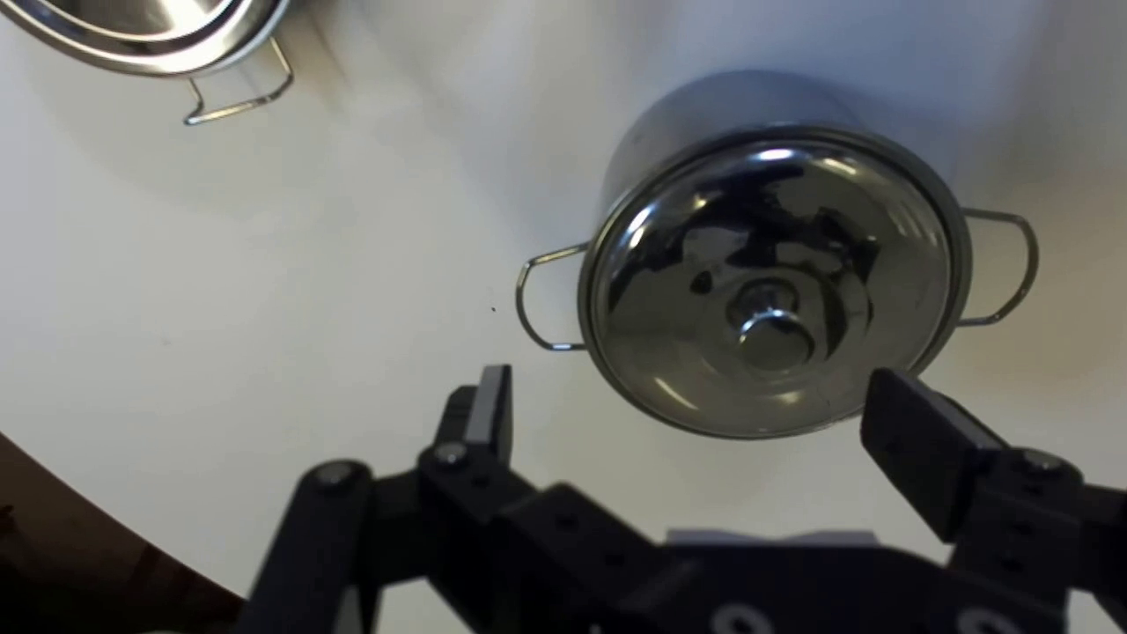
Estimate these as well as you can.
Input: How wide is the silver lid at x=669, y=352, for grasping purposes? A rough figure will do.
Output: about 4 inches
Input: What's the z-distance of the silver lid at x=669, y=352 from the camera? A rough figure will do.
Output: about 7 inches
